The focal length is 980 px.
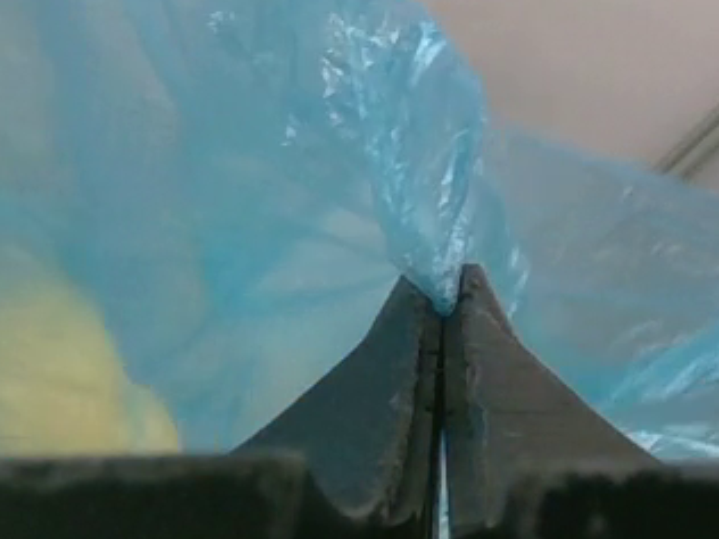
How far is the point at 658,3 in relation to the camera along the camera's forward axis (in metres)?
0.881

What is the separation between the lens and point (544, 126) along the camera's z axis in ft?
3.260

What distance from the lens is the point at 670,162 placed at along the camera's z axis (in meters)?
1.092

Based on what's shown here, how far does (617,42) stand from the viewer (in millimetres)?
912

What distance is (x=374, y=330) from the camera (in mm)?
112

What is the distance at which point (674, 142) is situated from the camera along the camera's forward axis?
1.070 metres

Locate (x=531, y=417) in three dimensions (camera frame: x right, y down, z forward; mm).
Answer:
(16, 13, 88)

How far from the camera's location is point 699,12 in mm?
901

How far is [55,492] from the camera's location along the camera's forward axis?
35 millimetres

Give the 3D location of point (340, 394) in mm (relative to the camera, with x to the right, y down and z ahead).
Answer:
(-2, 12, 96)

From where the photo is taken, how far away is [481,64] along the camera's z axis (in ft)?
2.940

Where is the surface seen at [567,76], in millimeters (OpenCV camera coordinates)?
(207, -191, 939)
